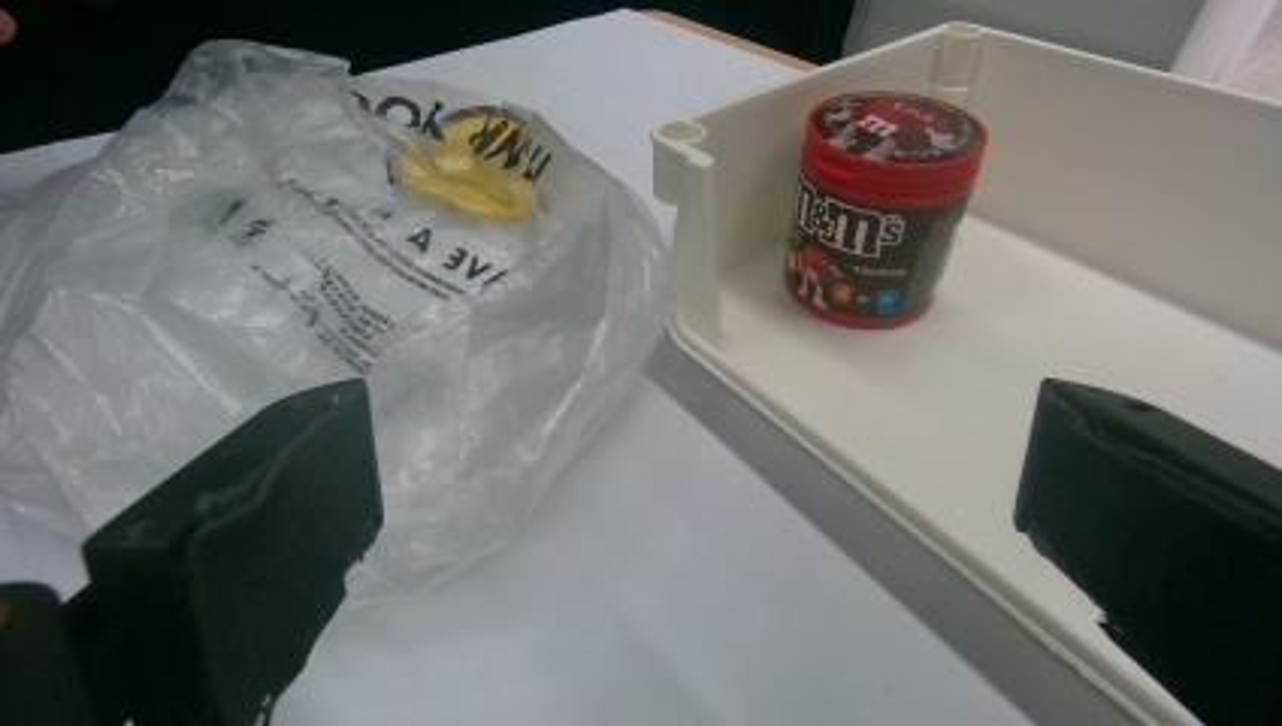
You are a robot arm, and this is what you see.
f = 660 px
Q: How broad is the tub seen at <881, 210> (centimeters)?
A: 6.0 centimeters.
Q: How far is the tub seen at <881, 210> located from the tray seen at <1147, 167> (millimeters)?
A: 133 millimeters.
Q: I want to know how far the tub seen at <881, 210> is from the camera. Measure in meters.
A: 0.230 meters.
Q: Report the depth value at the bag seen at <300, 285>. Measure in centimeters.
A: 28.5 centimeters.
